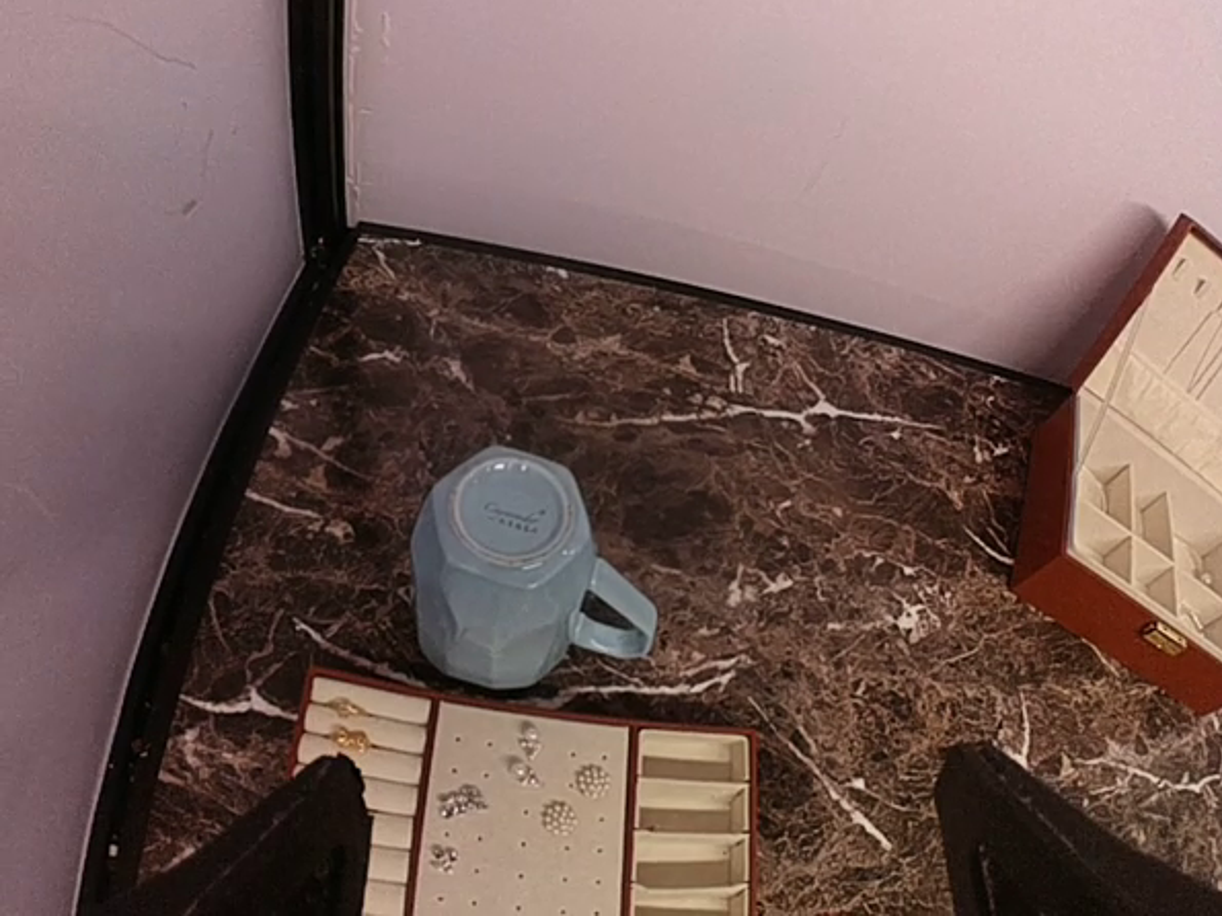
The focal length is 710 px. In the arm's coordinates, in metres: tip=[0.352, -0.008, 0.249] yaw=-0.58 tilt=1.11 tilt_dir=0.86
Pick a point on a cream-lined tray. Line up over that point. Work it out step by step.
Cream-lined tray: at (508, 808)
Going straight down, the gripper lands at: (518, 864)
Offset right in the image ≈ -0.006 m
Offset up in the image ≈ 0.025 m
Image right, in the arm's axes = (cos(yaw), sin(yaw)) = (cos(-0.58), sin(-0.58)) = (0.836, -0.548)
Image up, in the arm's axes = (-sin(yaw), cos(yaw)) = (0.548, 0.836)
Move = offset right * image right + offset up * image up = -0.006 * (0.836, -0.548) + 0.025 * (0.548, 0.836) = (0.009, 0.024) m
Goal = tip + move = (0.352, -0.008) + (0.009, 0.024) = (0.361, 0.016) m
Length of the move = sqrt(0.009^2 + 0.024^2) = 0.026 m
Lined up to begin with (within 0.02 m)? 0.026 >= 0.02, so no
